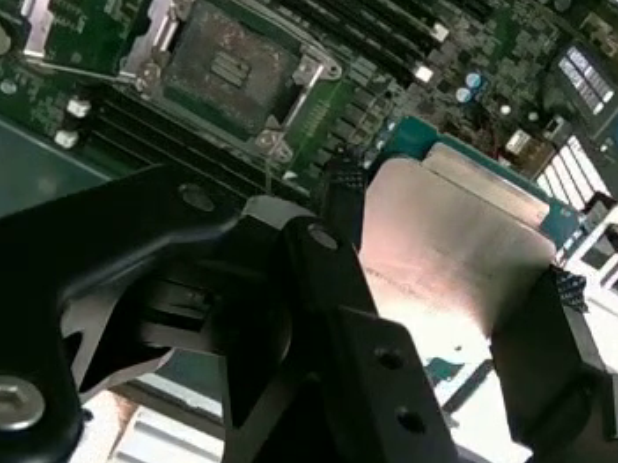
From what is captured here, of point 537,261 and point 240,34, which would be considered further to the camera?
point 240,34

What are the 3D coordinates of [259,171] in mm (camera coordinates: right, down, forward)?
(-27, -34, 415)

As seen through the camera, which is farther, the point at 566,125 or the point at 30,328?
the point at 566,125

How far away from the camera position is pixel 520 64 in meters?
0.371

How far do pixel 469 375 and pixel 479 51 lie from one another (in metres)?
0.174

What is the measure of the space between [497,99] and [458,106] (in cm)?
2.1

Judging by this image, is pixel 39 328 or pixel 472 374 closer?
pixel 39 328

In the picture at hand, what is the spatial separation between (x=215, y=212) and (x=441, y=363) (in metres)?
0.074

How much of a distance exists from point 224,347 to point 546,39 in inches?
12.30

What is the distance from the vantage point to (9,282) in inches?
3.15

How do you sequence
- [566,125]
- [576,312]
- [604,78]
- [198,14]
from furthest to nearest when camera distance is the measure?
1. [198,14]
2. [566,125]
3. [604,78]
4. [576,312]

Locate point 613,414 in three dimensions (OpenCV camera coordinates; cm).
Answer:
(4.7, 2.8, 10.1)

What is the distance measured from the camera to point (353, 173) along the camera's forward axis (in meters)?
0.140

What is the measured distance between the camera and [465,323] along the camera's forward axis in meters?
0.152

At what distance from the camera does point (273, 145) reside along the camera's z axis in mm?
403

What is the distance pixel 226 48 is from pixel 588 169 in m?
0.197

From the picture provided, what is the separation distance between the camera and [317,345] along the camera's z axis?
87 mm

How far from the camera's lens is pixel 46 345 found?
0.074m

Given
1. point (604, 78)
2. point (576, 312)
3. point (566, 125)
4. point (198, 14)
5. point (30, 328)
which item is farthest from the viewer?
point (198, 14)

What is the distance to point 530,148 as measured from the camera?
1.228ft

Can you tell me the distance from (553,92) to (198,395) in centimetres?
24.0

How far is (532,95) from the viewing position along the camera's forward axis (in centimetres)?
37.7

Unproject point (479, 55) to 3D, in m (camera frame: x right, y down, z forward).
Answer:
(0.091, -0.093, 0.371)
